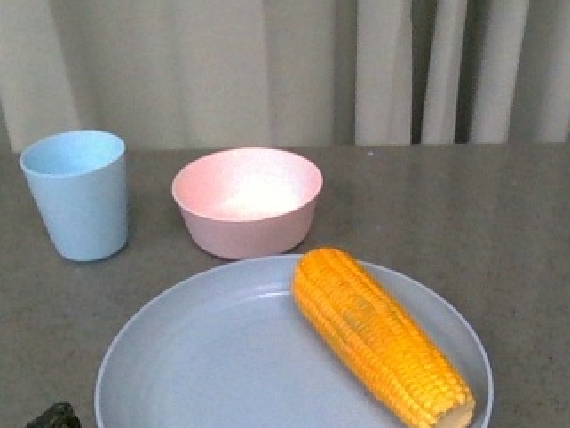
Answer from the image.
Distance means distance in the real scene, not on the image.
Prompt: Please determine how far apart the point at (x=478, y=306) and the point at (x=57, y=20) are. Tell me briefly.
Response: Roughly 46.7 centimeters.

Prompt: Which is further into the scene, the point at (x=238, y=139) or the point at (x=226, y=167)? Tell me briefly.
Response: the point at (x=238, y=139)

Prompt: Judge whether the point at (x=229, y=288) lies more than 70 centimeters away from the camera. (yes/no)
Response: No

Prompt: Give me the depth of the point at (x=57, y=20). Tell me briefly.
Response: Estimated at 68.2 centimeters.

